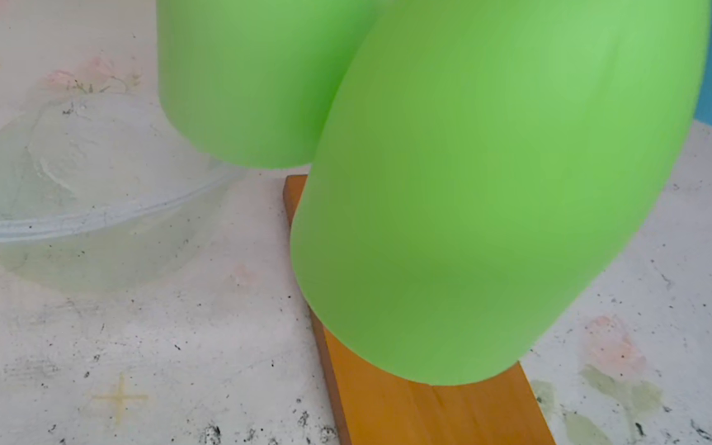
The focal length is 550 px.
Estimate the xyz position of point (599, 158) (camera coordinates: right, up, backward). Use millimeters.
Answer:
(45, 11, -122)

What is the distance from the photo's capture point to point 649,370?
16.64 inches

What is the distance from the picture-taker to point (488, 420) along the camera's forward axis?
34.0 cm

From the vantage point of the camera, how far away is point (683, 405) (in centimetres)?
41.1

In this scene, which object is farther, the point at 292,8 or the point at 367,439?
the point at 367,439

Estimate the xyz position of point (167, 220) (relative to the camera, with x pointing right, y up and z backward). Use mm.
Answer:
(-140, 2, -392)

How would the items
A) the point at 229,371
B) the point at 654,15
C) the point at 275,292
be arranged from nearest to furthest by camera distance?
the point at 654,15 < the point at 229,371 < the point at 275,292

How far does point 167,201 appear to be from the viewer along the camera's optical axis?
0.40m

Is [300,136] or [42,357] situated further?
[42,357]

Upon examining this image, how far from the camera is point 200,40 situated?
16.9 cm

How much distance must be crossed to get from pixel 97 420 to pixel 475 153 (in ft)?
0.88

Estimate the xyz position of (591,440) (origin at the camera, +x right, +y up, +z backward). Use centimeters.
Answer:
(14.1, -12.8, -37.6)

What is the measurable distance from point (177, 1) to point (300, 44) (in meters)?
0.04

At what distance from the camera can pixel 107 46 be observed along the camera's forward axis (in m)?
0.50

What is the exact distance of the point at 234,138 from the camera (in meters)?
0.19

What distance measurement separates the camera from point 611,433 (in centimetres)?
38.2

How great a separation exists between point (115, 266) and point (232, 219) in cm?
9.4

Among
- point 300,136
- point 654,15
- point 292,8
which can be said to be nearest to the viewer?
point 654,15

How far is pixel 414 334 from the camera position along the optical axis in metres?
0.15

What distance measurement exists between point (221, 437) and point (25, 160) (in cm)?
25.4

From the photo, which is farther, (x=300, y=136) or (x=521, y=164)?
(x=300, y=136)

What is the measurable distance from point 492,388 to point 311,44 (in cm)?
24.9

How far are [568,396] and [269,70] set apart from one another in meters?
0.31
